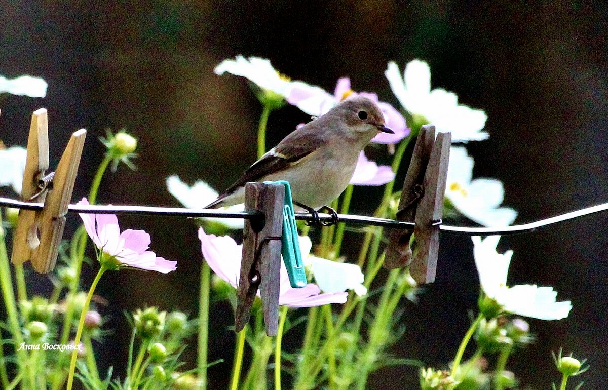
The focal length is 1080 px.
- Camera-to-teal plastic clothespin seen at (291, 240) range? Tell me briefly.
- It's roughly 17.0in from the lens.
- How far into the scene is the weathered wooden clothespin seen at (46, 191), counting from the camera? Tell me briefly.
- Its depth is about 16.3in.
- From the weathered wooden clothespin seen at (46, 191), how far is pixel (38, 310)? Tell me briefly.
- Somewhere around 5.3in.
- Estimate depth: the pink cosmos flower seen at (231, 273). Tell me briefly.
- 18.7in from the camera.
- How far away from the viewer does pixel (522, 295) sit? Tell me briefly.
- 20.7in from the camera.
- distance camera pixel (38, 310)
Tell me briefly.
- The camera is 20.9in from pixel (38, 310).
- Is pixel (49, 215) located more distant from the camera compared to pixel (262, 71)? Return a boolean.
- False
